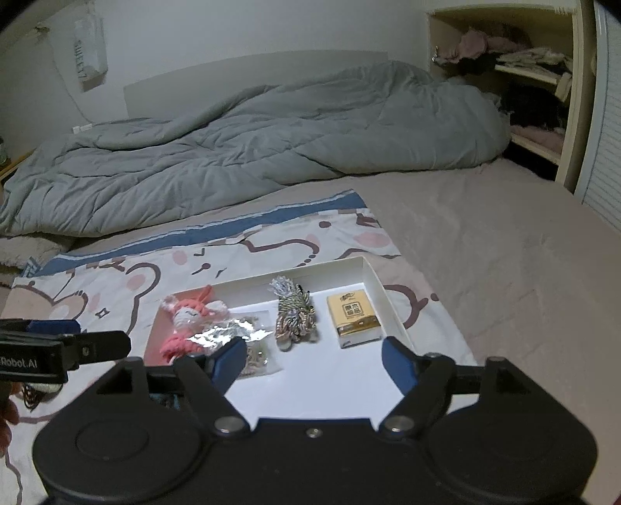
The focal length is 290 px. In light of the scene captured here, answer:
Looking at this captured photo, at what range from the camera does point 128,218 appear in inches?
25.60

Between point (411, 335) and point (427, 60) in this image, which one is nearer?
point (411, 335)

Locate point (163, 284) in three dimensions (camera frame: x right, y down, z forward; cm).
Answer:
(-28.0, 2.6, 47.4)

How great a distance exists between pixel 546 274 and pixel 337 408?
0.454m

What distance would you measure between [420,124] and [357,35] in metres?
0.591

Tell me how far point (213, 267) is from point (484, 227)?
560mm

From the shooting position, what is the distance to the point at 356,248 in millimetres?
493

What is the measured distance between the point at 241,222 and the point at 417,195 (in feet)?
1.397

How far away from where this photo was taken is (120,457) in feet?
0.122

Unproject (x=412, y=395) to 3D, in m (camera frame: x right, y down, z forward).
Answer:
(0.025, 0.032, 0.067)

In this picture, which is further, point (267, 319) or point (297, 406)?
point (267, 319)

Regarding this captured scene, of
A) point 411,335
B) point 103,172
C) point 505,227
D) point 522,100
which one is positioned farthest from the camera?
point 522,100

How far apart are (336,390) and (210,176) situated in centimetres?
62.4

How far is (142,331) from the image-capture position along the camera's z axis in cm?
39.2

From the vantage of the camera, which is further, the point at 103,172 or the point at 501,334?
the point at 103,172

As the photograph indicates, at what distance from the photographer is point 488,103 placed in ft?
2.436

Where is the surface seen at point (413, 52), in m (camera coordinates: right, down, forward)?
(0.455, -1.024, 1.020)

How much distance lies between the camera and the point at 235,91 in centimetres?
96.0

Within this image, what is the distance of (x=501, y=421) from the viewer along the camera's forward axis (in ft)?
0.161

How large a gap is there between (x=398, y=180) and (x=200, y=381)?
2.502ft

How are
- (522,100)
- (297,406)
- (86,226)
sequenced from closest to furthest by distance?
(297,406), (86,226), (522,100)

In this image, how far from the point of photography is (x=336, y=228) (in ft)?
1.794

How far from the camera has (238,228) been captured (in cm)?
59.5
